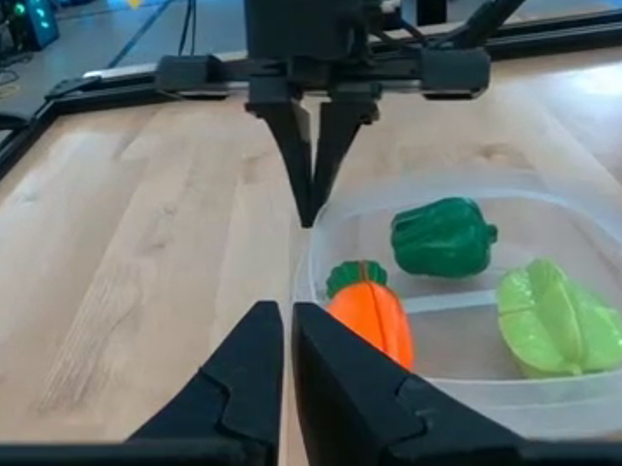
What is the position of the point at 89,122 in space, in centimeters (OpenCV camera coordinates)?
(-27.3, -13.7, 66.1)

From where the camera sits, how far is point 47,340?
341 mm

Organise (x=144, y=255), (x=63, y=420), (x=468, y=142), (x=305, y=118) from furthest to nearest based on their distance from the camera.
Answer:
(x=468, y=142)
(x=144, y=255)
(x=305, y=118)
(x=63, y=420)

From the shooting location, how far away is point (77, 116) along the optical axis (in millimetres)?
684

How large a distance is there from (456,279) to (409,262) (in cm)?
3.5

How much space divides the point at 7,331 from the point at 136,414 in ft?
0.424

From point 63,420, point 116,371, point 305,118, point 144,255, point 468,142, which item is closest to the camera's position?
point 63,420

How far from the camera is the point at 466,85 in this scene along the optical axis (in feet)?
0.981

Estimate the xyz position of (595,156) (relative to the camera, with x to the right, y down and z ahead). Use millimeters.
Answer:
(217, -59, 463)

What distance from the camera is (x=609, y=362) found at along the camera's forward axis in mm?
269

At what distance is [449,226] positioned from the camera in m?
0.331

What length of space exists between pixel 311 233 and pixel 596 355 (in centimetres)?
20.0

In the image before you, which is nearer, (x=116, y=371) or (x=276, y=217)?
(x=116, y=371)

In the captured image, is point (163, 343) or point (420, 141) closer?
point (163, 343)

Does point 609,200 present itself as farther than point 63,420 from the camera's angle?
Yes

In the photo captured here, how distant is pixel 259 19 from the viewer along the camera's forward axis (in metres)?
0.264

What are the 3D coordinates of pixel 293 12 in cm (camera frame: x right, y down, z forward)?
(-0.9, -10.2, 26.0)

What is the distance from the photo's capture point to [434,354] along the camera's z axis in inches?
12.12

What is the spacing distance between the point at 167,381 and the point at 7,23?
410.7 centimetres

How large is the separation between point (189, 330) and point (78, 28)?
14.422 feet

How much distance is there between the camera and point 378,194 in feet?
1.432

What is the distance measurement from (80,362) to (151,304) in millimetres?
61

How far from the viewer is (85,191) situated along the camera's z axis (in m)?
0.508
